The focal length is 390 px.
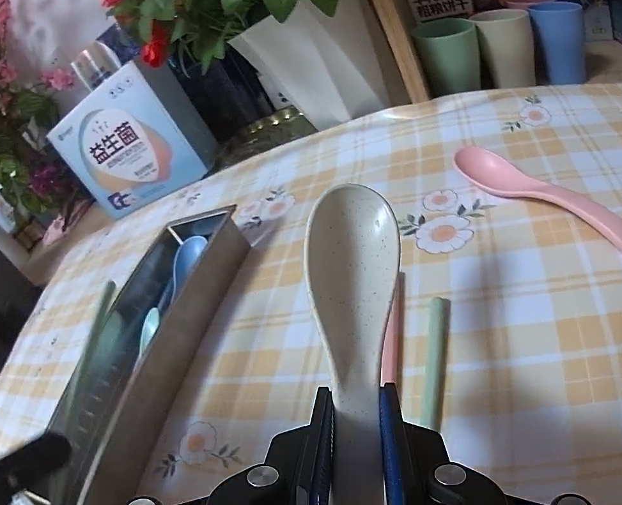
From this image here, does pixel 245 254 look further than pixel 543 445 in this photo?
Yes

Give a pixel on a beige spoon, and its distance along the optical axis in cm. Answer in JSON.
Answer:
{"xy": [353, 279], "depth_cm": 13.9}

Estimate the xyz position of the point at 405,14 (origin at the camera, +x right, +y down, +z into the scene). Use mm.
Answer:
(98, -277, 384)

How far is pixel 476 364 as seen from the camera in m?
0.175

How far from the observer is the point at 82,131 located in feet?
1.948

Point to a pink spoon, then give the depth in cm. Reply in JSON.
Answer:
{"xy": [541, 196], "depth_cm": 21.7}

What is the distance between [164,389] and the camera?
0.243 m

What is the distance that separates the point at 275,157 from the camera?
46.1 centimetres

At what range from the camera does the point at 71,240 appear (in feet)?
2.817

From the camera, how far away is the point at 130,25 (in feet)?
1.460

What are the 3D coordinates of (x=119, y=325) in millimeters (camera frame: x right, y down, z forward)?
(-165, 57, 307)

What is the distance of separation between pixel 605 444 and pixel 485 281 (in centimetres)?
11.3

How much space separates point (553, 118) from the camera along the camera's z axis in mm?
299

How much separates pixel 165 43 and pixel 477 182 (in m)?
0.367

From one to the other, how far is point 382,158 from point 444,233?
0.435 ft

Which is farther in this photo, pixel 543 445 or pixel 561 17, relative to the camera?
pixel 561 17

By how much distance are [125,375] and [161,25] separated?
362 mm

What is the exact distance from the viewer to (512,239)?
221mm

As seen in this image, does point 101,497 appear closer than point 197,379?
Yes
